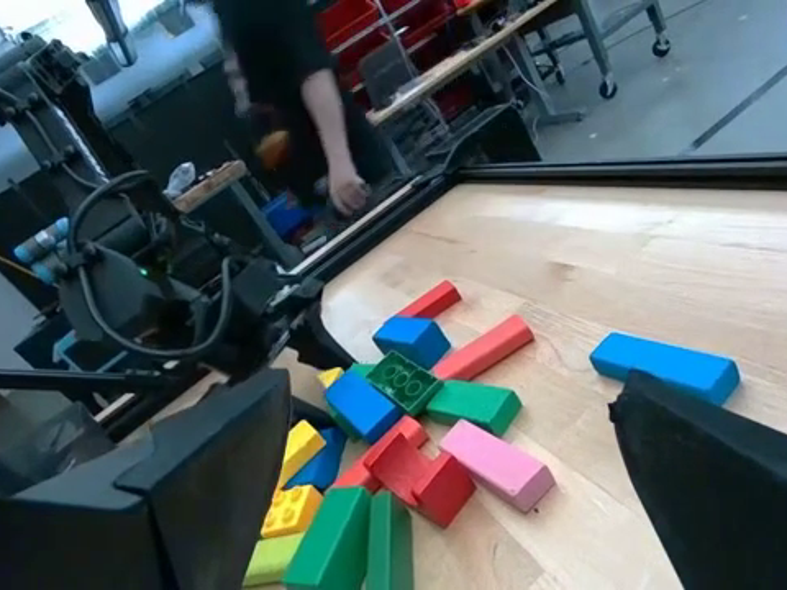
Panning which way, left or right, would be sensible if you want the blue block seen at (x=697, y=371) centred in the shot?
right
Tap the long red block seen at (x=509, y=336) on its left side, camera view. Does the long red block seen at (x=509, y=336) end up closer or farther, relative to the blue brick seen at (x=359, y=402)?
farther
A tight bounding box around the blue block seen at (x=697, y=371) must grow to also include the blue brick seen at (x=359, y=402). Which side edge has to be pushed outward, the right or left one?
left
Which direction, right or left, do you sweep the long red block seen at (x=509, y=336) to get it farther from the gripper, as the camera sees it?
right
